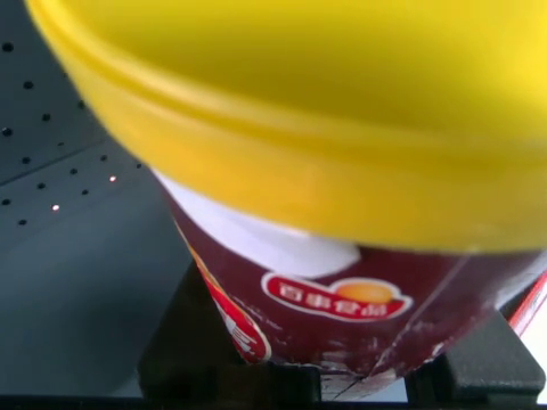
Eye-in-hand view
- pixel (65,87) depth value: 9.7 in
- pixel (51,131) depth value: 10.1 in
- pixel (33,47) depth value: 8.7 in
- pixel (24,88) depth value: 9.1 in
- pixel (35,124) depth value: 9.8 in
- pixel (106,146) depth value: 11.5 in
